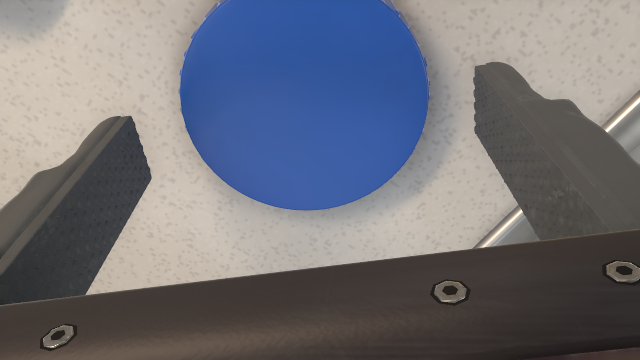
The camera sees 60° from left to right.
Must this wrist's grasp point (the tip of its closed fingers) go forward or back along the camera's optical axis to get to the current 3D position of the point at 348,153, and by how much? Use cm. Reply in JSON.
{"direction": "forward", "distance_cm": 2.5}

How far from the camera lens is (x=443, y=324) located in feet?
0.210

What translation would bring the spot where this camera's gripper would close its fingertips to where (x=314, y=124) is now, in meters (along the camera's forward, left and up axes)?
(0.019, -0.003, 0.002)

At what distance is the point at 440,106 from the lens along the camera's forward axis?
8.98 inches

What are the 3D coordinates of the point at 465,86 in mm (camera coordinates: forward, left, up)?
(224, -58, 38)

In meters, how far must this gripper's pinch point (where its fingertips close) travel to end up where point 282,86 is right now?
0.021

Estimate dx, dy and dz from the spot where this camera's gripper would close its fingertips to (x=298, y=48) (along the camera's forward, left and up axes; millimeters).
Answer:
(6, 2, 26)

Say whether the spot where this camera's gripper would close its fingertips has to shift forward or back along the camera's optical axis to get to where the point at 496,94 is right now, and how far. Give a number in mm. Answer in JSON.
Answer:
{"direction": "back", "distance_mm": 32}

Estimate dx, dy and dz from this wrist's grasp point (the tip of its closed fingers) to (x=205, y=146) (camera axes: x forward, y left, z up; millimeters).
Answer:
(23, 38, -6)

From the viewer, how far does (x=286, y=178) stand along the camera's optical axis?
0.215 metres

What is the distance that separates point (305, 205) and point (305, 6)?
0.251ft

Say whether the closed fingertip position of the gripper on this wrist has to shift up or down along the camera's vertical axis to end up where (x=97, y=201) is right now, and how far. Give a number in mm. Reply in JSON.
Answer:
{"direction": "down", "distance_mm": 24}

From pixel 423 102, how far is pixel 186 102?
0.278 ft

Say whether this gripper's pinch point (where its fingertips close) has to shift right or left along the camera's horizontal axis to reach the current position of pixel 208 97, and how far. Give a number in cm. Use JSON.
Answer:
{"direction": "left", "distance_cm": 3.5}

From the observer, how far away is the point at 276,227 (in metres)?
0.256

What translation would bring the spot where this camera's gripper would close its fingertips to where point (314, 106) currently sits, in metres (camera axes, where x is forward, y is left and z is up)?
(0.016, -0.003, 0.008)

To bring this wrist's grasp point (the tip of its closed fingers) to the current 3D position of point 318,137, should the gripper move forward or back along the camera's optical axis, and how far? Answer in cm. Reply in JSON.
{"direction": "forward", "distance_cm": 2.2}

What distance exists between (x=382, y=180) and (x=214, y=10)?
0.087 metres

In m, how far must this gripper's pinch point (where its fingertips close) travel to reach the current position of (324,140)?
0.023

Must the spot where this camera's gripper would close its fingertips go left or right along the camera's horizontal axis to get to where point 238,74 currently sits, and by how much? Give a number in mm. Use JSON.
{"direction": "left", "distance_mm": 23}
